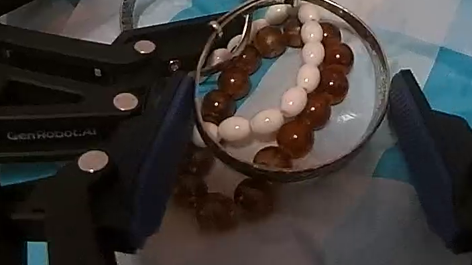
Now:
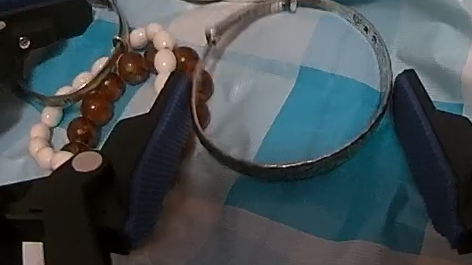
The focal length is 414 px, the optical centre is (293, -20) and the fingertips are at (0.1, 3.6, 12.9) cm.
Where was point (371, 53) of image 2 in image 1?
out of view
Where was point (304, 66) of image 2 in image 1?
[444, 47]
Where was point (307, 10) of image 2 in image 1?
out of view
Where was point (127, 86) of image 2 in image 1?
[263, 60]
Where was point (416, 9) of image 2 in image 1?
out of view
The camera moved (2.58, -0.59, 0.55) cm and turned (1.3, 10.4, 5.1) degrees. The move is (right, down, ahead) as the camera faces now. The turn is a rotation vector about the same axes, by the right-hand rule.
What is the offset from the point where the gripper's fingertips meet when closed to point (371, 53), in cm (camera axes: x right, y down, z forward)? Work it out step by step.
Same point in image 1: out of view, so can't triangulate
Depth ≈ 13.2 cm
Right of the camera = (x - centre x) × depth / focal length = (371 - 293) × 13.2 / 414 = 2.5 cm
Down from the camera = (y - centre y) × depth / focal length = (53 - (-20)) × 13.2 / 414 = 2.3 cm
Offset = (right, down, depth) - fingertips = (2.5, 2.3, 13.2) - (0.1, 3.6, 12.9) = (2.4, -1.3, 0.3) cm
Would closing now pinch that exact spot? maybe
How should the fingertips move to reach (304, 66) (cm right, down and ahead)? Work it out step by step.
Same point in image 1: (444, 47)
Lens distortion: too large to triangulate
Depth ≈ 13.3 cm
Right of the camera = (x - centre x) × depth / focal length = (304 - 293) × 13.3 / 414 = 0.4 cm
Down from the camera = (y - centre y) × depth / focal length = (66 - (-20)) × 13.3 / 414 = 2.8 cm
Offset = (right, down, depth) - fingertips = (0.4, 2.8, 13.3) - (0.1, 3.6, 12.9) = (0.3, -0.8, 0.4) cm
Would closing now pinch that exact spot? maybe
